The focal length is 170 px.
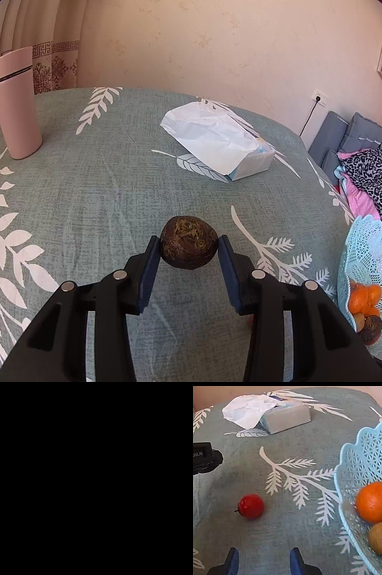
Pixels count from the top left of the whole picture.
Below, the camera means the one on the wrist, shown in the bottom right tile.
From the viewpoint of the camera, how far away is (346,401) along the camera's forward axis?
40.5 centimetres

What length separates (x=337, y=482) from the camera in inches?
5.52

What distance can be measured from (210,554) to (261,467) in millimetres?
139

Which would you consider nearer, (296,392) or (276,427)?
(276,427)

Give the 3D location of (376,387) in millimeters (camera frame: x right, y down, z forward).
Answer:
(633, -663, 941)

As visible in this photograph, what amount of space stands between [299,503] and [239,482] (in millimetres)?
93

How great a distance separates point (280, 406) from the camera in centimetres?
29.6

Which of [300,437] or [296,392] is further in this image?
[296,392]

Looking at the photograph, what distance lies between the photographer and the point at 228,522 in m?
0.183

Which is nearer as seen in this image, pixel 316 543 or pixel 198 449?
pixel 198 449

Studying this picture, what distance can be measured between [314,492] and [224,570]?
0.141 meters

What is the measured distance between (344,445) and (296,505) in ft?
0.273

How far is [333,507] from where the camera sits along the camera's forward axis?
7.08 inches

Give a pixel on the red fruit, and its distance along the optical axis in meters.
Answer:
(251, 506), 0.171 meters

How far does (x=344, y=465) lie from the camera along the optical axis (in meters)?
0.162

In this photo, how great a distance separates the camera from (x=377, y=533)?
114 mm

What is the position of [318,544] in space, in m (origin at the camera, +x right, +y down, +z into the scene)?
(0.031, 0.059, 0.151)

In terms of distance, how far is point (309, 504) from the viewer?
0.186 meters
